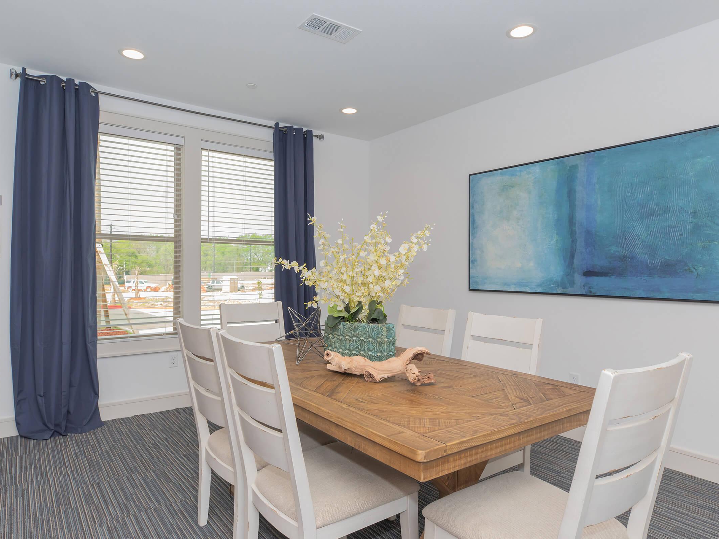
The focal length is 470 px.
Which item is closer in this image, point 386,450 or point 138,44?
point 386,450

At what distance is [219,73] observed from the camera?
3.44 m

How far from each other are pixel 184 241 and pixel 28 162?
4.11 ft

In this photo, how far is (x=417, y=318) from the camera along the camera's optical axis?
110 inches

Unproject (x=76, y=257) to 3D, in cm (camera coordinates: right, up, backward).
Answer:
(-213, 9, -349)

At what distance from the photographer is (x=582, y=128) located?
330 cm

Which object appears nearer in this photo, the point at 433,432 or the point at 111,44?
the point at 433,432

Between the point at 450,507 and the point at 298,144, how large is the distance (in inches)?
152

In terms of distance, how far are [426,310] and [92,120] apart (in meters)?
2.90

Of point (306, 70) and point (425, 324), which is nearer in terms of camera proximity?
point (425, 324)

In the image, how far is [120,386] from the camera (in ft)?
12.4

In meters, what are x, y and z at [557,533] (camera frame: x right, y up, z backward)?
(0.55, -0.73, -1.29)

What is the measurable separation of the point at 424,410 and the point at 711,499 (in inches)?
81.7

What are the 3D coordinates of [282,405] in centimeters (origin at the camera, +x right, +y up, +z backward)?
(-22, -38, -132)

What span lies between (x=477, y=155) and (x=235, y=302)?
8.45ft

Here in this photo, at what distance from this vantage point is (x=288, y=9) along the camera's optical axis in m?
2.58

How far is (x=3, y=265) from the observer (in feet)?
10.9

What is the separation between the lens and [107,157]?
3.76 m

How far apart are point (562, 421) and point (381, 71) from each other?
2.74 m

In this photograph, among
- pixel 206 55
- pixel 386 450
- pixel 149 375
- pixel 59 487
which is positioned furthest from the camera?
pixel 149 375

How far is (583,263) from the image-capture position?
326 cm

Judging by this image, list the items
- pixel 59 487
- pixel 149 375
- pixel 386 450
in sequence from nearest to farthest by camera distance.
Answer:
pixel 386 450, pixel 59 487, pixel 149 375

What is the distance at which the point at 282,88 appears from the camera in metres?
3.73
